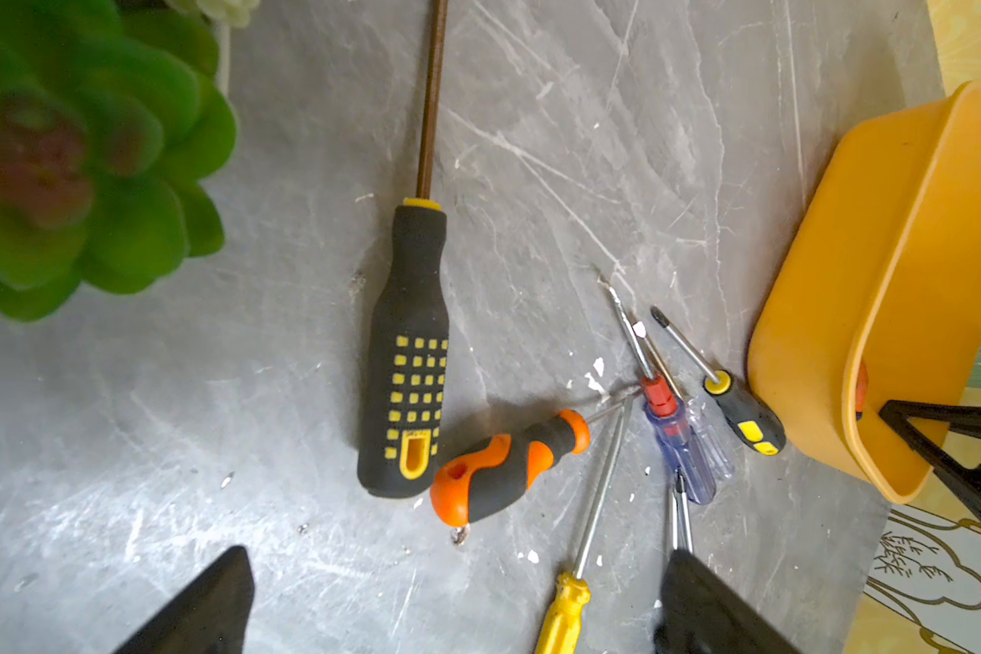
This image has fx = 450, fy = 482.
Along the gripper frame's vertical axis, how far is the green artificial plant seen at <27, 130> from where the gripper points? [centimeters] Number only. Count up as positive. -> 8.1
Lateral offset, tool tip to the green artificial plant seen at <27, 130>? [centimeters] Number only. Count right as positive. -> -6.1
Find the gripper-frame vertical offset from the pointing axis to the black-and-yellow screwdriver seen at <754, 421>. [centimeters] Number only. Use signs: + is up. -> -10.0
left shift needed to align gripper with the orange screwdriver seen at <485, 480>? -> nope
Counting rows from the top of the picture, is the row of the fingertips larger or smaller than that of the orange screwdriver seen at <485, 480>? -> larger
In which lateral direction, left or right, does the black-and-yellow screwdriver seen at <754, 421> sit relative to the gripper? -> right
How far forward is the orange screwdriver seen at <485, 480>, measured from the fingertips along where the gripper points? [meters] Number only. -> 0.064
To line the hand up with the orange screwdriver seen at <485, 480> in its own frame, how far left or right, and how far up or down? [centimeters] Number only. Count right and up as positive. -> [1.3, -4.0]
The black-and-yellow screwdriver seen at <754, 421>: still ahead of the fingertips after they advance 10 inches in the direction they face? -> nope
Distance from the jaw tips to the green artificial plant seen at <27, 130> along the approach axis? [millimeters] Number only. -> 7
